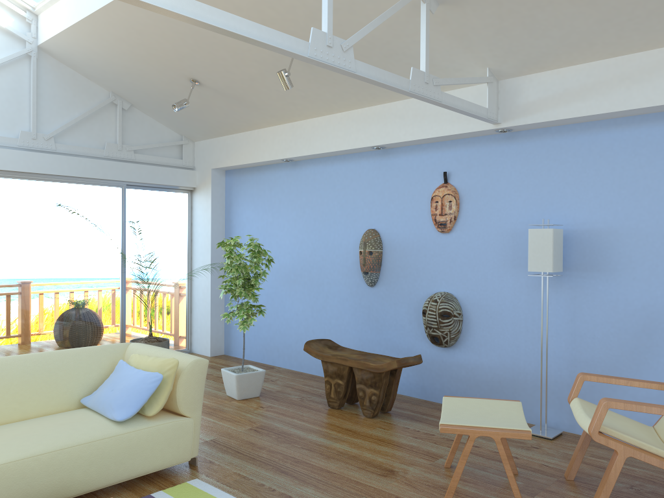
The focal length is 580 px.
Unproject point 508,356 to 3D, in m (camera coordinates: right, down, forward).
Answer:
(1.36, 0.83, 4.42)

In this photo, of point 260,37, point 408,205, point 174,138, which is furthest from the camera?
point 174,138

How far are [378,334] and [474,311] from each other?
1.02 m

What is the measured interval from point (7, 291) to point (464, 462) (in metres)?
4.62

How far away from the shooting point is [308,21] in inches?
164

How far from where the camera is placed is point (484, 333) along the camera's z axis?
14.9 feet

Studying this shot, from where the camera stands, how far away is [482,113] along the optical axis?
4094mm

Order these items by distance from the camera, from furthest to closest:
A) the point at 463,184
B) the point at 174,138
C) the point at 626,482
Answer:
the point at 174,138 → the point at 463,184 → the point at 626,482

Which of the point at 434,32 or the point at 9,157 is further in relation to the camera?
the point at 9,157

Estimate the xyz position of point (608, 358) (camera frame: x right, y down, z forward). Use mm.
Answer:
(1887, 746, 3924)

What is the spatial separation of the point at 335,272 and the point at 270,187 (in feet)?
4.38

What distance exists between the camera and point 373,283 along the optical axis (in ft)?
17.4

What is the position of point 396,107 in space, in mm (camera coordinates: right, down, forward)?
(549, -1206, 4894)

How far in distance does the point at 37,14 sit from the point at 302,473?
16.5 feet

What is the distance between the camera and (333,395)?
4636mm

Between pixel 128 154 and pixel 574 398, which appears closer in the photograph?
pixel 574 398

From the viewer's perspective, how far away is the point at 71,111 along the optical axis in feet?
19.4

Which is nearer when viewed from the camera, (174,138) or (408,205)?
(408,205)

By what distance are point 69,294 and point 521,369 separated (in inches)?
174

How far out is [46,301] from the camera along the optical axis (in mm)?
5736

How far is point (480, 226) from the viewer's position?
4.58m

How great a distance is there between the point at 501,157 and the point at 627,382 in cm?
195

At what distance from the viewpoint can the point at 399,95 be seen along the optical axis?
480 cm
